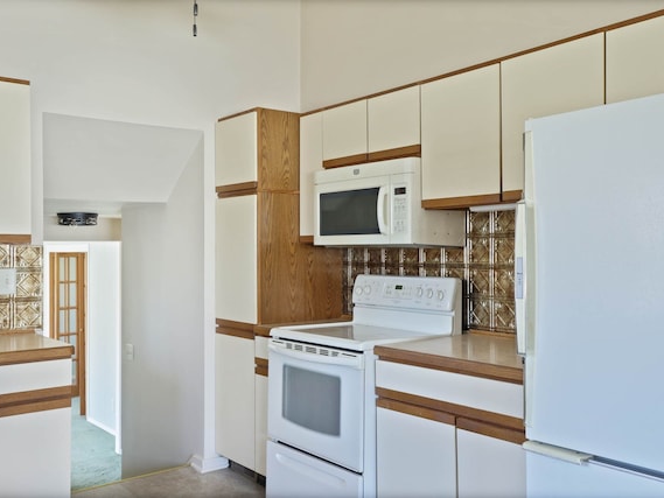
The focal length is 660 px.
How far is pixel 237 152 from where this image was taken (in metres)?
3.67

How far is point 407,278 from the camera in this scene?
329 centimetres

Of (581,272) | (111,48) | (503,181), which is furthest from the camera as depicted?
(111,48)

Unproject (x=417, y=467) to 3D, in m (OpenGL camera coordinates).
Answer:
(0.33, -0.84, -2.54)

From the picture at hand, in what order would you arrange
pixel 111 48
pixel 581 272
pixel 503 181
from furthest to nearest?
pixel 111 48 → pixel 503 181 → pixel 581 272

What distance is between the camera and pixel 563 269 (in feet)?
5.74

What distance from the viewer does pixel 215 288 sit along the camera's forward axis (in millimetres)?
3824

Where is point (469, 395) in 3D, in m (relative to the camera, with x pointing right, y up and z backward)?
(0.49, -0.52, -2.34)

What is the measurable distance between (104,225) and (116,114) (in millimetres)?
2378

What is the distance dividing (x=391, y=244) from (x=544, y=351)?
1.35m

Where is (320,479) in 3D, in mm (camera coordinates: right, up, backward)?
(-51, -1004, -2853)

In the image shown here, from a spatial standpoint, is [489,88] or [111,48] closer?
[489,88]

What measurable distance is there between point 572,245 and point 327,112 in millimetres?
2042

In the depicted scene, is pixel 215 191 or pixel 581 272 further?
pixel 215 191

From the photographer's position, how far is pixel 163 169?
4052mm

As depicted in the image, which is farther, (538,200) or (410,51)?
(410,51)

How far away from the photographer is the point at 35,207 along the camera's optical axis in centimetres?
335

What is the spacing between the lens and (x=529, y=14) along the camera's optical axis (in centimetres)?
300

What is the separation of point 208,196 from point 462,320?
5.40ft

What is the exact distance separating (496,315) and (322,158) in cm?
125

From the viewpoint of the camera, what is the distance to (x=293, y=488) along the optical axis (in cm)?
301

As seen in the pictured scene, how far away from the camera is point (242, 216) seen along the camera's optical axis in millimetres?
3610

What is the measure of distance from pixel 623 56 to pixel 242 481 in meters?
2.77
